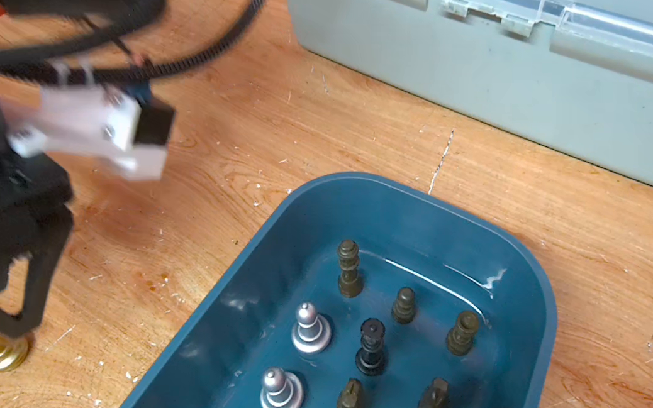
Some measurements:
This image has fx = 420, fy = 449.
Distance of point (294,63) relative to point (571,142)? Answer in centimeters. Close to 28.0 centimeters.
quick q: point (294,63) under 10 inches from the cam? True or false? false
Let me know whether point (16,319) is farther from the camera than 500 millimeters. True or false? false
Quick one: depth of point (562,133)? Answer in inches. Roughly 13.2 inches from the viewpoint.
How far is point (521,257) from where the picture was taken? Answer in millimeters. About 227 millimeters.
